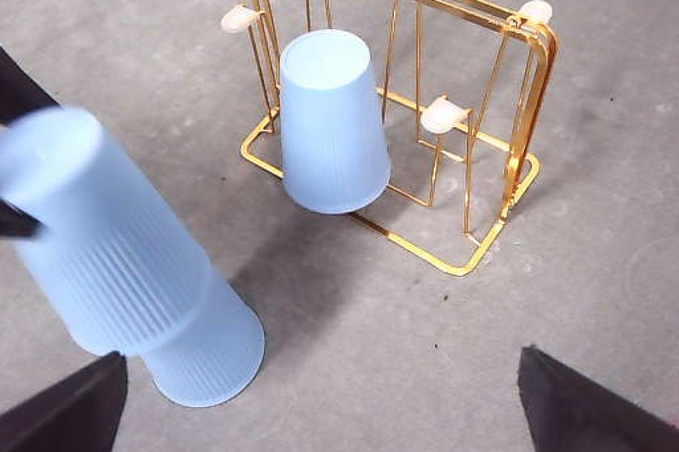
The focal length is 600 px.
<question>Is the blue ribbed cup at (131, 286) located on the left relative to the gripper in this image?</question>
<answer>yes</answer>
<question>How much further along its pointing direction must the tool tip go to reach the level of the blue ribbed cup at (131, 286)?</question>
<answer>15.5 centimeters in the pointing direction.</answer>
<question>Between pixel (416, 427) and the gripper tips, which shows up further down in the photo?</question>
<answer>Pixel (416, 427) is further down in the photo.</answer>
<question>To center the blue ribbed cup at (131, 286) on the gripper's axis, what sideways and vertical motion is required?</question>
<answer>You'd move 9.2 centimeters left and 6.0 centimeters down.</answer>
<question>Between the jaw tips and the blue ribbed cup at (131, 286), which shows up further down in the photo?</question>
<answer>The jaw tips are further down in the photo.</answer>
